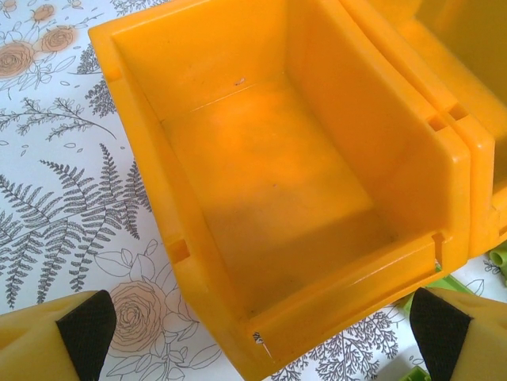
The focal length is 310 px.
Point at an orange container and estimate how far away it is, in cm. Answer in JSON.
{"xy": [306, 180], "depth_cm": 20.0}
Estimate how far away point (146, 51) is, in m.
0.177
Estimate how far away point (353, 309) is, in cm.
14.3
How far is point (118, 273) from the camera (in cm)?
18.6
